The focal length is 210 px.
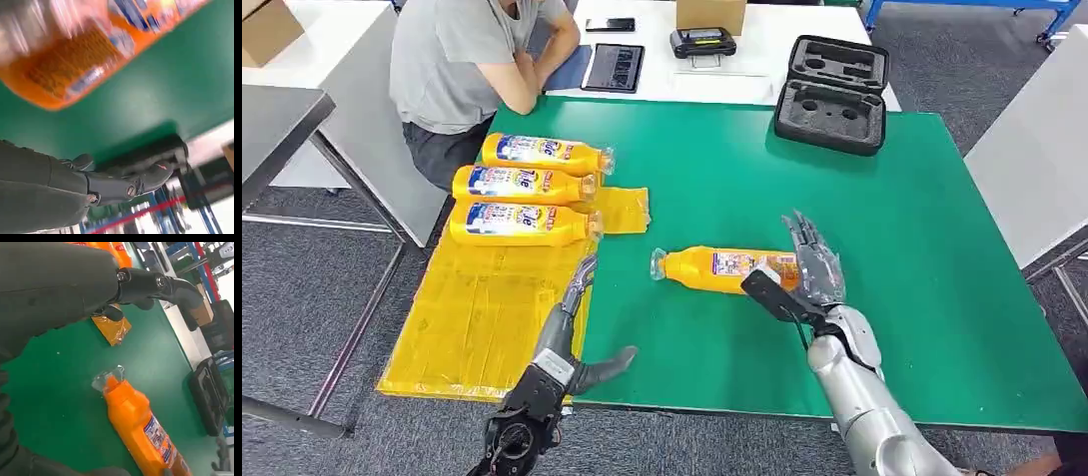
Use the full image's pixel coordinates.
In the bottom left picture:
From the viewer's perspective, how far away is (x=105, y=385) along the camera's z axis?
37.7 cm

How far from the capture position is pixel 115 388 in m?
0.37

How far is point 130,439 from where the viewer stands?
1.253 ft

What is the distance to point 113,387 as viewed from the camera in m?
0.38

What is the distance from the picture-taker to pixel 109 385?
37.7 centimetres

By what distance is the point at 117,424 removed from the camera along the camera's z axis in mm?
381

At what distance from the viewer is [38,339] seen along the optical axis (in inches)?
13.80

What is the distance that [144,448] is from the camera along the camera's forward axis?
381mm
